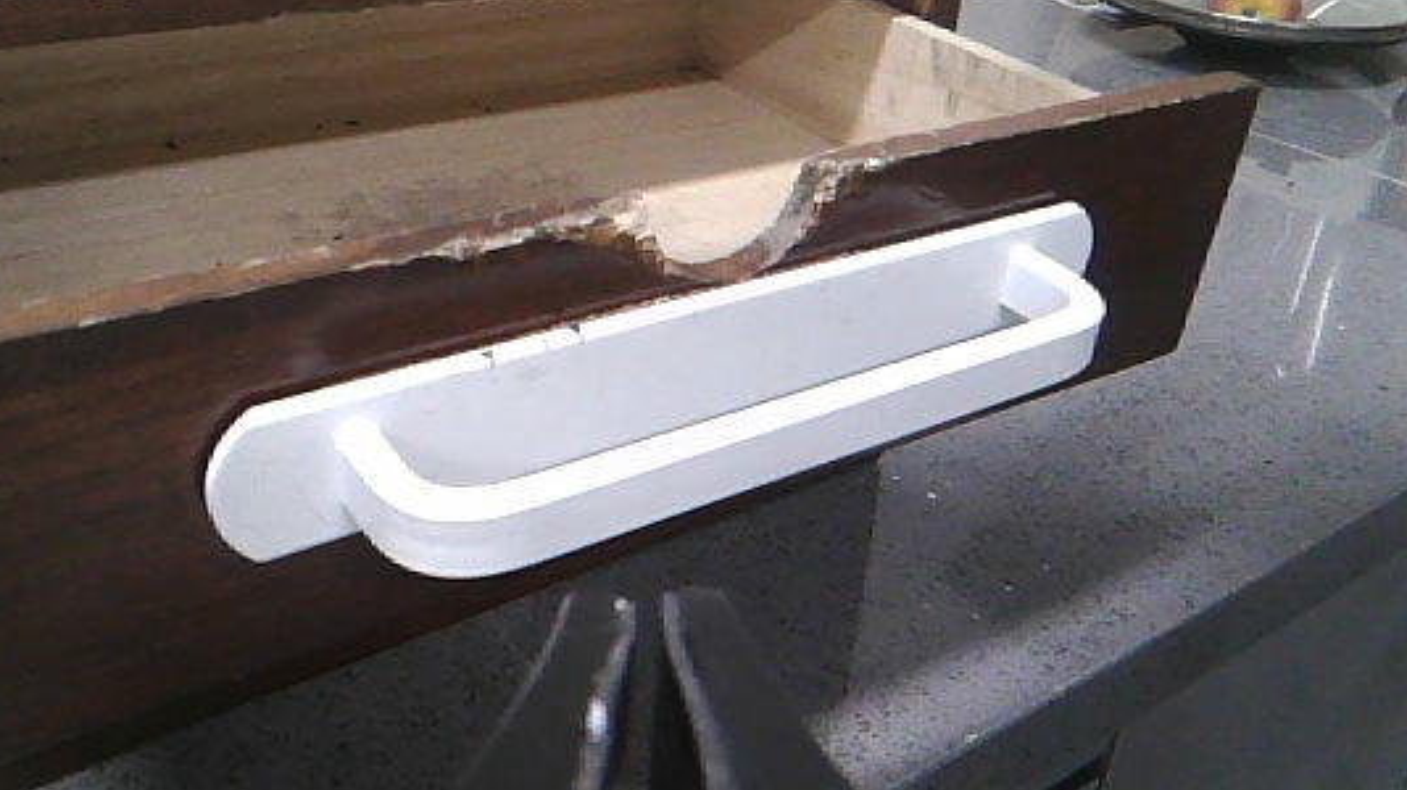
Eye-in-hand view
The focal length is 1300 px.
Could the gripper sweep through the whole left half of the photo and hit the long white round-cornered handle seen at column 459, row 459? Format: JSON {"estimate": "yes"}
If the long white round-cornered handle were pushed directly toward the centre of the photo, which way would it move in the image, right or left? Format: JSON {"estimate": "right"}
